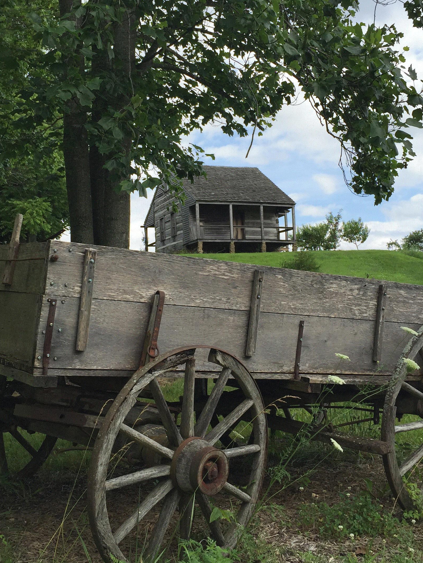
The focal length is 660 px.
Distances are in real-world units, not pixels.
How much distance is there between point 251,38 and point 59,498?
17.5ft

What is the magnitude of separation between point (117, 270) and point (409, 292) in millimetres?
2499

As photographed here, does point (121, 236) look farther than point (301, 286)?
Yes

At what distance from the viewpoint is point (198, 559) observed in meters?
3.40

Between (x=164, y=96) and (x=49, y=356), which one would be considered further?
(x=164, y=96)

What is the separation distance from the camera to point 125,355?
3459 mm

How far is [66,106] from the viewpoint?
21.5 ft

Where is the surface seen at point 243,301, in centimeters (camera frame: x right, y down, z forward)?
(19, 11, 391)

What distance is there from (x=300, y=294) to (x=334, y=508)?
1471mm

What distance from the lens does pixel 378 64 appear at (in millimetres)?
6394

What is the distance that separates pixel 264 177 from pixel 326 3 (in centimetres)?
3463

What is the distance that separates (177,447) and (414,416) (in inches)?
198

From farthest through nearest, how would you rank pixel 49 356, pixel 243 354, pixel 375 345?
pixel 375 345 > pixel 243 354 > pixel 49 356

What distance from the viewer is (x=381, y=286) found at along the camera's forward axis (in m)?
4.70

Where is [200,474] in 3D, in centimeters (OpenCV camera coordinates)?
(-6, 97, 336)

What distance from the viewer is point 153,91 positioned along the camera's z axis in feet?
27.4

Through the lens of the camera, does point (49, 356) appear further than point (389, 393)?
No

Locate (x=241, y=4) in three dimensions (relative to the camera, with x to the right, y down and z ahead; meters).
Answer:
(0.27, -2.51, 5.82)

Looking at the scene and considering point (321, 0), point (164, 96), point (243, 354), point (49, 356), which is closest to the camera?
point (49, 356)

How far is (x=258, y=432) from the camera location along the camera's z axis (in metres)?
3.87

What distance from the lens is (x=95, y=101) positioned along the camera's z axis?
22.7ft

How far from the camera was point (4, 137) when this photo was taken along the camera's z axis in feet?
28.5

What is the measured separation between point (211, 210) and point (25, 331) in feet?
116
